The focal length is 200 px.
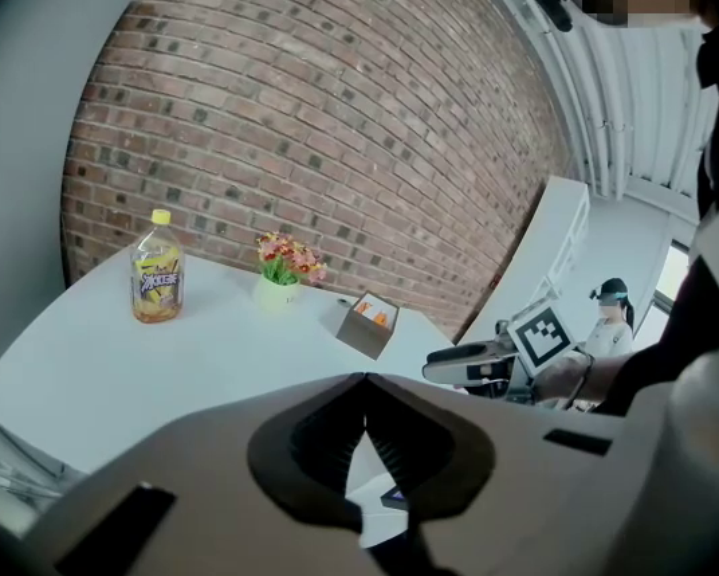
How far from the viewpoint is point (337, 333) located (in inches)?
22.21

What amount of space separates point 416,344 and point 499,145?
1059 mm

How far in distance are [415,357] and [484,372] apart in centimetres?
42.5

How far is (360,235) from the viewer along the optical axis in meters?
0.74

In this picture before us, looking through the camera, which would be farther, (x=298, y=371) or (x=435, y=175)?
(x=435, y=175)

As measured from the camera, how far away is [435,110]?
0.58 metres

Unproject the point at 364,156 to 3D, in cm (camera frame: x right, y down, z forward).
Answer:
(1.4, -43.9, 59.7)

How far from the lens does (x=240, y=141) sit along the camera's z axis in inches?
17.55

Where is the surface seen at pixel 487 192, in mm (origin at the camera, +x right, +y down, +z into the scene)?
(669, -493, 879)

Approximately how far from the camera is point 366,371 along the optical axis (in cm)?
47.7

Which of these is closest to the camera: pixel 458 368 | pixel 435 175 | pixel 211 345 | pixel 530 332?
pixel 530 332

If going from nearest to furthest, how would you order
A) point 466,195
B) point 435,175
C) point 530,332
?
point 530,332
point 435,175
point 466,195

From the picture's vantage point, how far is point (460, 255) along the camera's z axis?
1.03 metres

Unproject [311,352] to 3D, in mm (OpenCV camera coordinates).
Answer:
(-110, 149, 452)

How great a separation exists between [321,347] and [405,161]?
2.257 ft

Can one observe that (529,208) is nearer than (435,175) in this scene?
No

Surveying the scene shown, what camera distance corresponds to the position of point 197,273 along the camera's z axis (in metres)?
0.49

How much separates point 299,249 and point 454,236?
2.559 ft

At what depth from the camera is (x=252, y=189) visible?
53.0 centimetres

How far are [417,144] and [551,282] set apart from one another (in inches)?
50.25

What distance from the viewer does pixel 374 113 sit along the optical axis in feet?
1.74

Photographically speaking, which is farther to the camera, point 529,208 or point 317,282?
point 529,208

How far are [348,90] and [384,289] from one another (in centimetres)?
78.5
